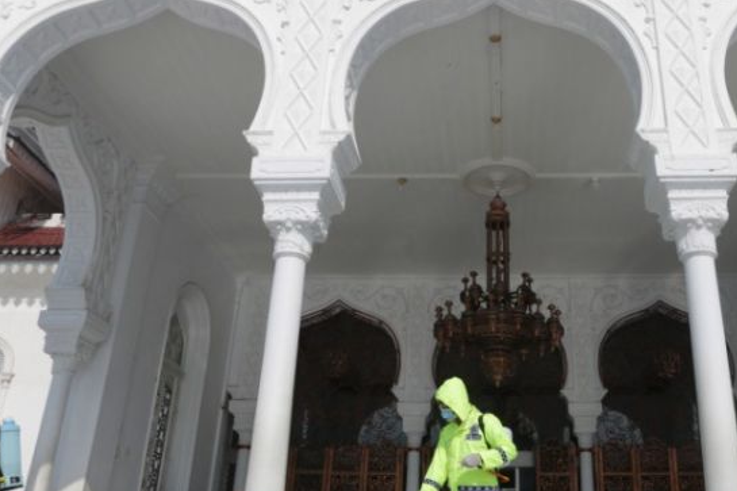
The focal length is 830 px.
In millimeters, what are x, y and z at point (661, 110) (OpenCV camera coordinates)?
(1852, -853, 4988)

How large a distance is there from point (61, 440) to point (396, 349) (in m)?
4.01

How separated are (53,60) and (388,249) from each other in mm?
4329

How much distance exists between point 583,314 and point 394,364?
2488 mm

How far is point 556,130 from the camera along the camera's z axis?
757 centimetres

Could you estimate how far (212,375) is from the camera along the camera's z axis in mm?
10254

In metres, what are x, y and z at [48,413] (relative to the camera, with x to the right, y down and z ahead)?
(-2.65, 1.40, 7.67)

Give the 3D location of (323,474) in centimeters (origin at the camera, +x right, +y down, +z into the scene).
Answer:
(-47, 267, 1012)

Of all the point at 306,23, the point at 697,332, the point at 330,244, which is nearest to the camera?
the point at 697,332

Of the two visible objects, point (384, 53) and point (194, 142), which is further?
point (194, 142)

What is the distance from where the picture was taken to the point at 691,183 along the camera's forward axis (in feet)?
15.5

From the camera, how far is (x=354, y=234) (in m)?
9.75

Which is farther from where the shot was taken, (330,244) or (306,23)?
(330,244)

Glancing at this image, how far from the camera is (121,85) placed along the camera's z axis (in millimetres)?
7585

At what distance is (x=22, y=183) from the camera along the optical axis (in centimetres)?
1381

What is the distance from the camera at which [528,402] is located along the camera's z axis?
35.4 ft

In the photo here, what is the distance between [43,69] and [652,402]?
7.73 metres

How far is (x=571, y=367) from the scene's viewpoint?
9.77 meters

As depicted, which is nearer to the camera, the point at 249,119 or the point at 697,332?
the point at 697,332

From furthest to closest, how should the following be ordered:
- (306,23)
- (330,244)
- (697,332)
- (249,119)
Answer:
(330,244) > (249,119) > (306,23) > (697,332)

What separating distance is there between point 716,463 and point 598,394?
17.6 feet

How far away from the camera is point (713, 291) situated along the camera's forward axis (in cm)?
460

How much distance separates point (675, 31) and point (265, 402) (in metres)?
3.48
